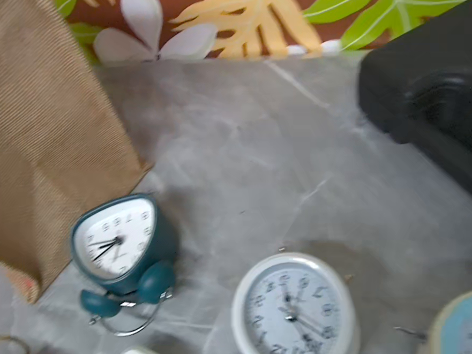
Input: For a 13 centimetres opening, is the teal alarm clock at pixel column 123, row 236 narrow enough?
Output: Yes
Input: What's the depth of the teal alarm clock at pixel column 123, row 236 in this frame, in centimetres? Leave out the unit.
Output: 32.6
